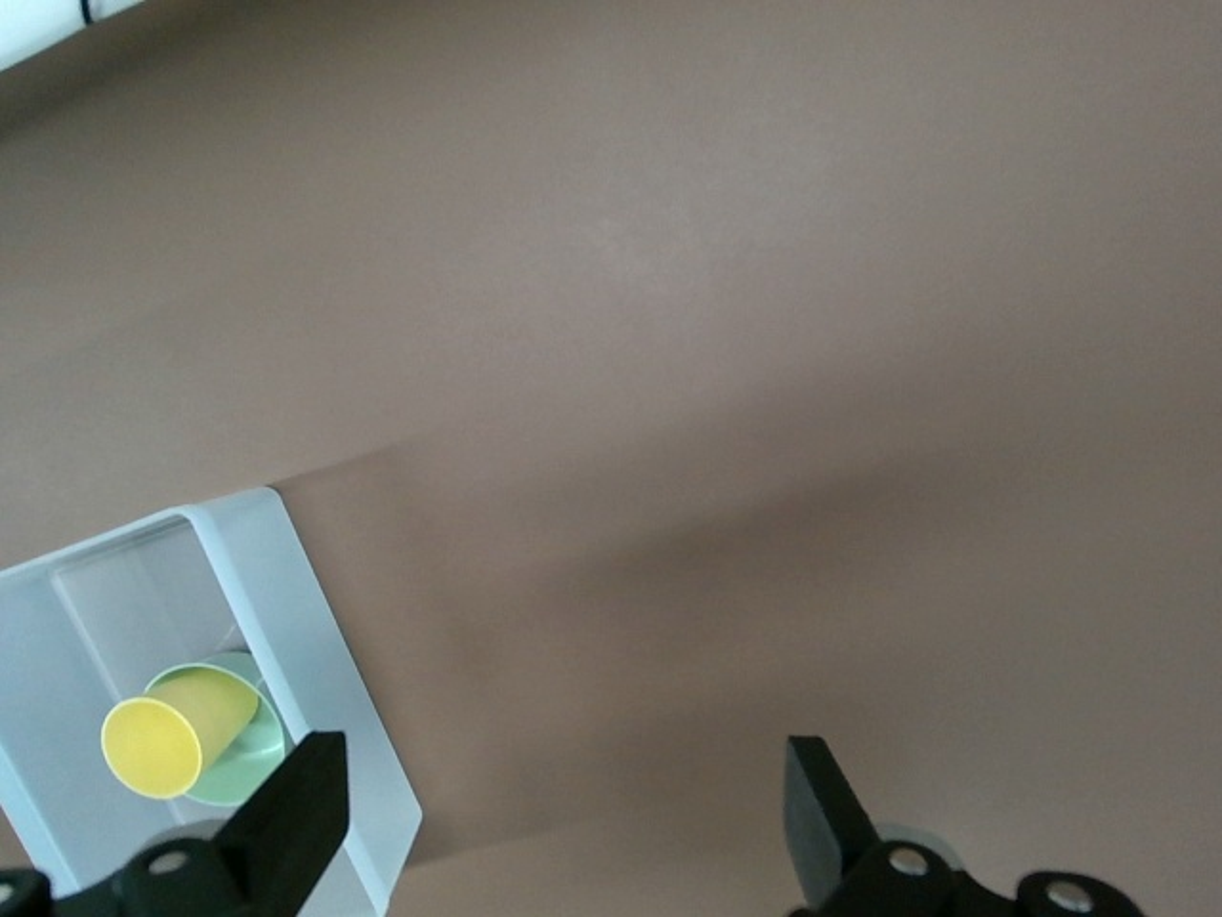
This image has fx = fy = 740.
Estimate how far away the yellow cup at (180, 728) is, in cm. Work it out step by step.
True span ≈ 6.6 cm
Edge pixels: (143, 695), (214, 759)
Apparent span = √((214 - 143)² + (759 - 695)²) = 96 px
Depth = focal length · true span / apparent span = 740 · 6.6 / 96 = 50.9 cm
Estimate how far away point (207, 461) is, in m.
0.56
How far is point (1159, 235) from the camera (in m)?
0.45
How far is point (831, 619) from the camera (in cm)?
53.3
